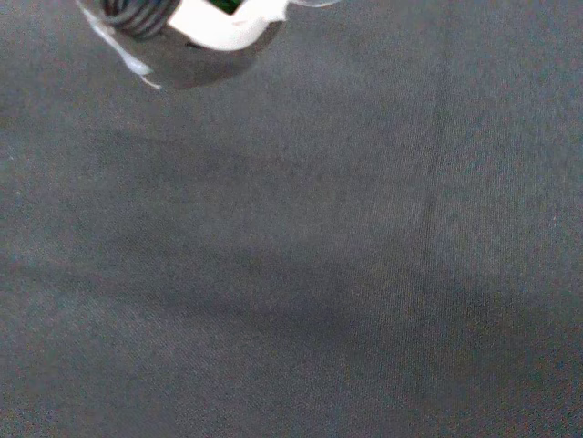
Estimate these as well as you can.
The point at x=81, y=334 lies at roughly 18.1 cm from the camera.
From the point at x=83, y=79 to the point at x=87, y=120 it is 2.1 cm.
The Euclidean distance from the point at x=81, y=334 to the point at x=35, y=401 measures 2.3 cm.
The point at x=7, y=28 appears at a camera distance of 23.6 cm.
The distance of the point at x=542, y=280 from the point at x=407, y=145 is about 7.0 cm.
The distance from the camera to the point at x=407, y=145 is 22.0 cm.
